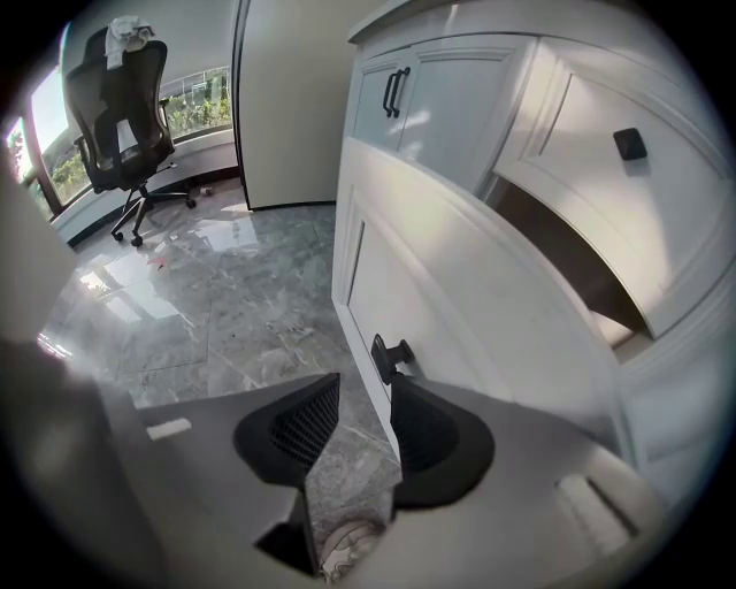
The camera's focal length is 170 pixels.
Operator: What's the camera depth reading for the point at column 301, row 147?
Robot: ~67.8 cm.
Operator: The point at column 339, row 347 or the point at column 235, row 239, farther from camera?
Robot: The point at column 235, row 239.
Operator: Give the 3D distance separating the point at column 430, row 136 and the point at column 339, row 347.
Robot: ~52.7 cm.
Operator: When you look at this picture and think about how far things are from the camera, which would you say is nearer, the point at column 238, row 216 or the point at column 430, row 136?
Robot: The point at column 430, row 136.
